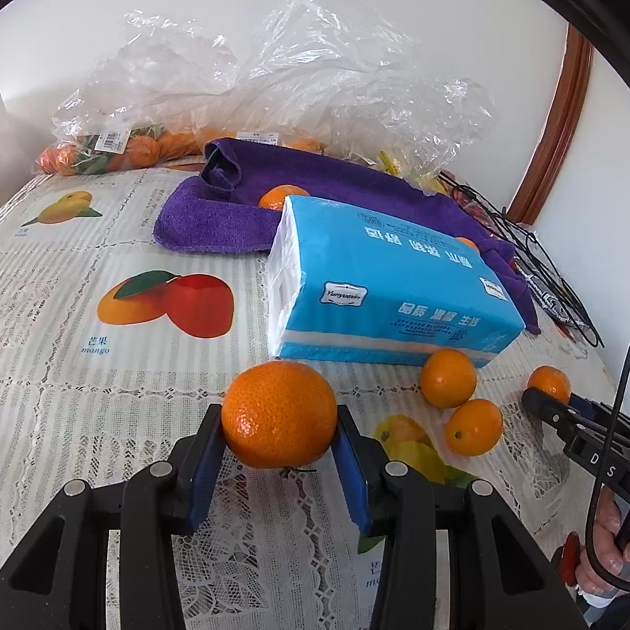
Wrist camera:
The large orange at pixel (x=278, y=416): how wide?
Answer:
Roughly 0.039 m
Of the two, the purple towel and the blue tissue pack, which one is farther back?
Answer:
The purple towel
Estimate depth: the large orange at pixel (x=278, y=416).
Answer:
Roughly 0.090 m
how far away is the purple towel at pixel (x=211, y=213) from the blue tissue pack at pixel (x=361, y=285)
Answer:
Roughly 0.115 m
